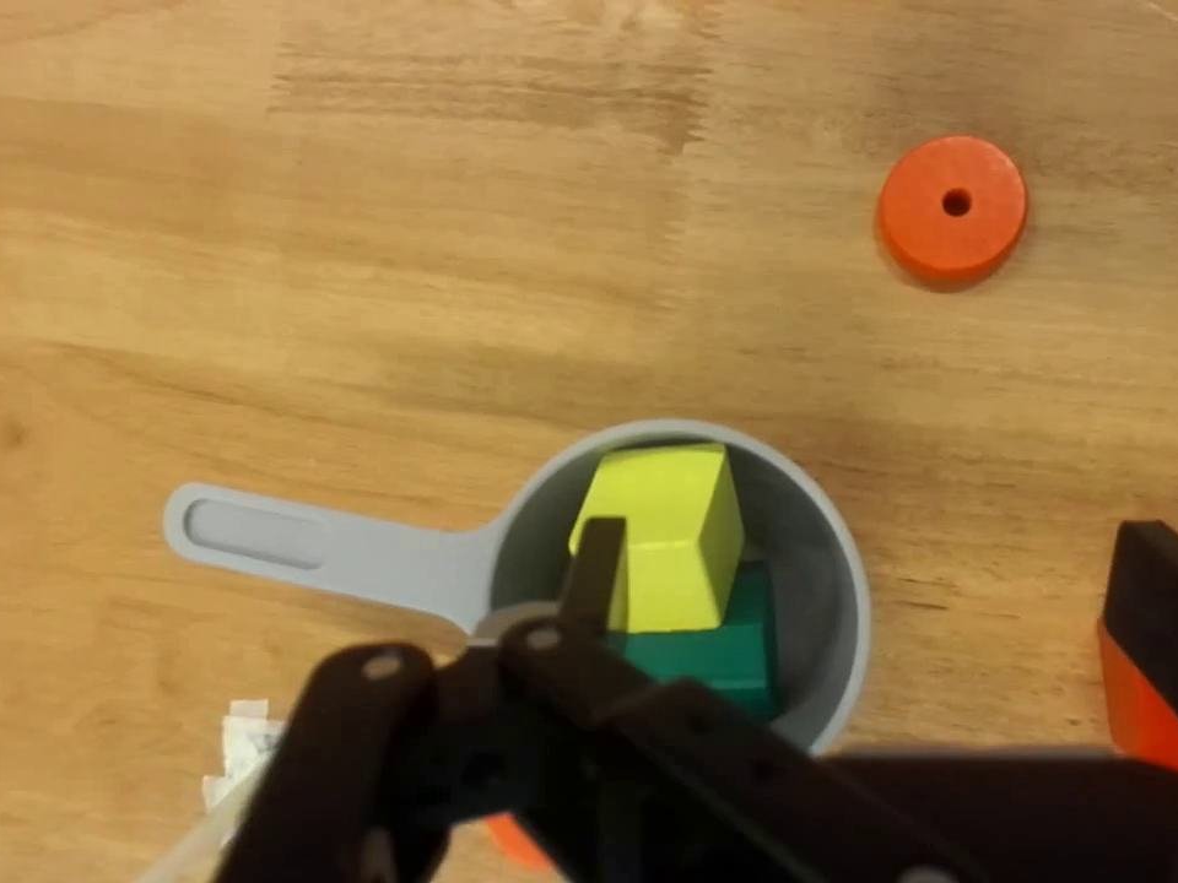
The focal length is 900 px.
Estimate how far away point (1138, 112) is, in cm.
23.5
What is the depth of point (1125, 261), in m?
0.235
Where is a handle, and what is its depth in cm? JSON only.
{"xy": [385, 562], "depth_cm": 20.6}
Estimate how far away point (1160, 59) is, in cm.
23.4
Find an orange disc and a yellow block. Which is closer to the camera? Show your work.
Orange disc: at (954, 194), depth ~ 23.6 cm
Yellow block: at (659, 486), depth ~ 19.9 cm
Depths: 19.9 < 23.6
Closer: yellow block
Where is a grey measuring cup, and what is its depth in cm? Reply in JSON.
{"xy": [479, 572], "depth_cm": 20.3}
